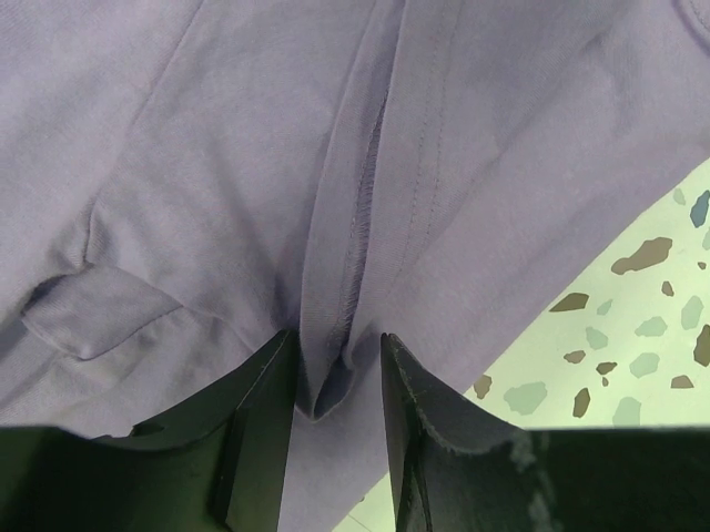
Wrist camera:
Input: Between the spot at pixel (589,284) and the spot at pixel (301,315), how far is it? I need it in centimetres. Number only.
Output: 12.1
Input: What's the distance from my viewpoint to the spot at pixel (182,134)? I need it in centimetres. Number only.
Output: 13.4
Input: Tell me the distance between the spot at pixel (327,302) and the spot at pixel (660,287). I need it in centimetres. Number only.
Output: 14.9
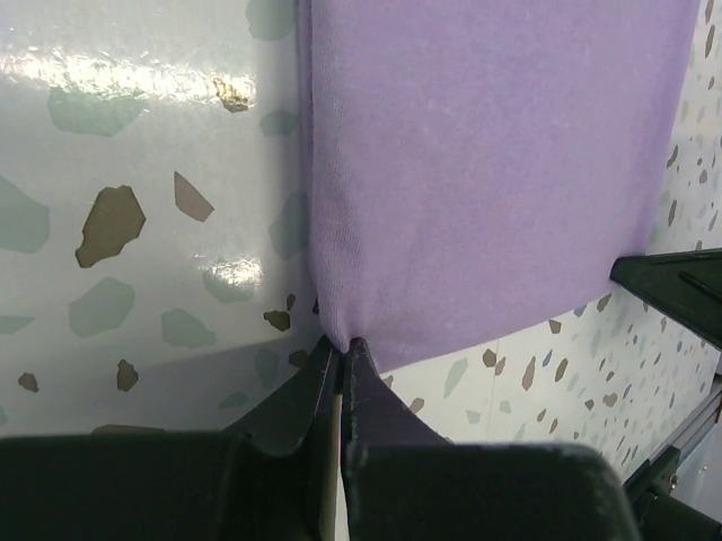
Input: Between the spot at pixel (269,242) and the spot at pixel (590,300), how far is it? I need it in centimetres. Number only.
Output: 21.1
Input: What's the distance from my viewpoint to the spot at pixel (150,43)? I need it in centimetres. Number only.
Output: 9.8
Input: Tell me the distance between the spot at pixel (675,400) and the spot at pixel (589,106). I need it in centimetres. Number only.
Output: 42.4
